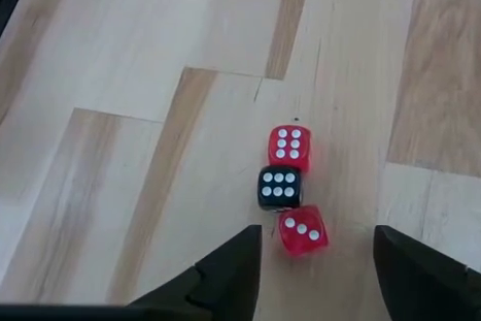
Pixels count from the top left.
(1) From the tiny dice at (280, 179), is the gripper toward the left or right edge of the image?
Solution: right
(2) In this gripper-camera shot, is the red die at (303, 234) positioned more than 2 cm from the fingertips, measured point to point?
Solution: nope
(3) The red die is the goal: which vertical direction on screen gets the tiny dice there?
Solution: down
